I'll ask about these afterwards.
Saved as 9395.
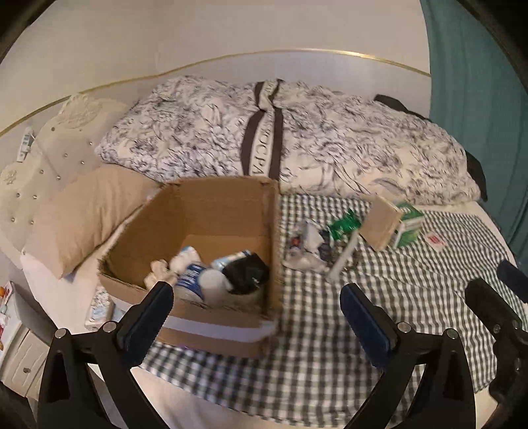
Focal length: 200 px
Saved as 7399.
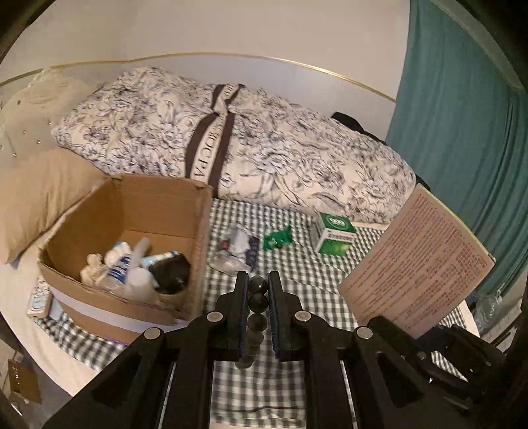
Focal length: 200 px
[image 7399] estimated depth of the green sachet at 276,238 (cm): 47
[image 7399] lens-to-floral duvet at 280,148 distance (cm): 61
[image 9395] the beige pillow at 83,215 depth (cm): 42
